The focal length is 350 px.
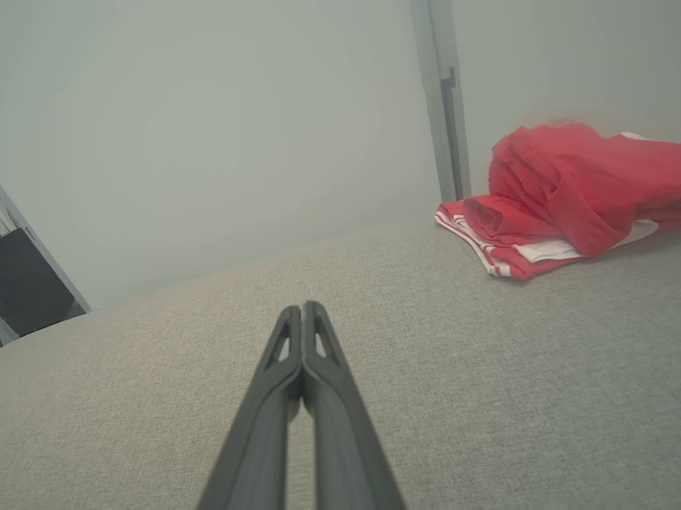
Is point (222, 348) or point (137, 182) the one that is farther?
point (137, 182)

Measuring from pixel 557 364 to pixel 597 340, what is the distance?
3.2 centimetres

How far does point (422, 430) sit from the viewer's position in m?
0.207

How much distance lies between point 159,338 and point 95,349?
0.108 m

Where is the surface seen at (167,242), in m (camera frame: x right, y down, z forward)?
(-0.419, -0.031, 0.811)

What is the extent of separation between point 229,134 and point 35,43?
0.396m

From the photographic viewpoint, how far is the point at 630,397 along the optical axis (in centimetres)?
19.5

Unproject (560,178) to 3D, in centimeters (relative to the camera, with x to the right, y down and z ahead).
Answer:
(17.2, -6.0, 29.9)

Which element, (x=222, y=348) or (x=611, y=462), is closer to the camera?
(x=611, y=462)

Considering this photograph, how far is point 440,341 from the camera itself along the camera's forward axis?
10.40 inches

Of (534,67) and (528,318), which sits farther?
(534,67)

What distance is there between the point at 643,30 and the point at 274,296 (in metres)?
0.825

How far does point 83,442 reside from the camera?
27.6 centimetres

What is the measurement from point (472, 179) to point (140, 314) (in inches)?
27.35

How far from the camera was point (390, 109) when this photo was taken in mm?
727

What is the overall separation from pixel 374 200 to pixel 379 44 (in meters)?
0.292

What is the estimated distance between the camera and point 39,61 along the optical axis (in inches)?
24.59

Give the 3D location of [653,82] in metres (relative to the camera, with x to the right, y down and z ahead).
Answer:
(0.594, -0.328, 0.732)

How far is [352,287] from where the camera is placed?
36.6 cm

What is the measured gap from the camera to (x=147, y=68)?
65.8 cm

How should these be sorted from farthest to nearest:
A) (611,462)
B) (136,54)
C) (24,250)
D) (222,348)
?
(24,250), (136,54), (222,348), (611,462)

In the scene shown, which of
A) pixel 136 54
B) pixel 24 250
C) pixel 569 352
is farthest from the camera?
pixel 24 250

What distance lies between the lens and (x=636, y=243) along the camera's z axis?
0.998ft
